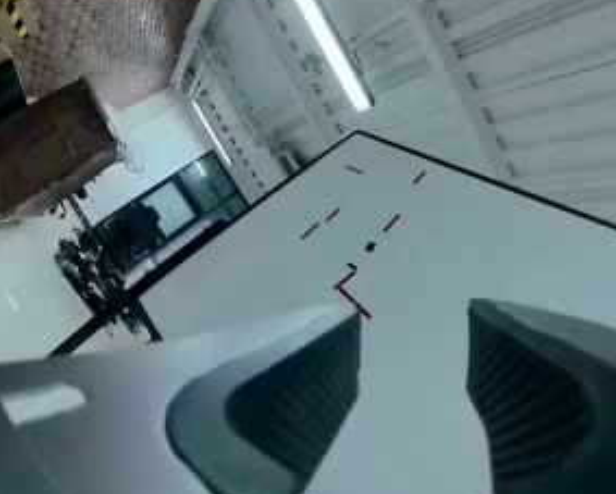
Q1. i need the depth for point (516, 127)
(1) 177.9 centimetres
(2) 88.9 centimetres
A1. (1) 177.9 centimetres

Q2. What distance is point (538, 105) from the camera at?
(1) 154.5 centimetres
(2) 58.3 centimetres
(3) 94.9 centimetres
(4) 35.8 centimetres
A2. (1) 154.5 centimetres

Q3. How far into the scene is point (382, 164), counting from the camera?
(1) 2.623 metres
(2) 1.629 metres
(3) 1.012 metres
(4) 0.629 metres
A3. (3) 1.012 metres

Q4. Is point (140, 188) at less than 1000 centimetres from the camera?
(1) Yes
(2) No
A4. (1) Yes

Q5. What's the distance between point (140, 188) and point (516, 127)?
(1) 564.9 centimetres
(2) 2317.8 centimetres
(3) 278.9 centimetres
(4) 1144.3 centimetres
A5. (1) 564.9 centimetres

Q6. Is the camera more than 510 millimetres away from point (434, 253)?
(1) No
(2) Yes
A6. (2) Yes

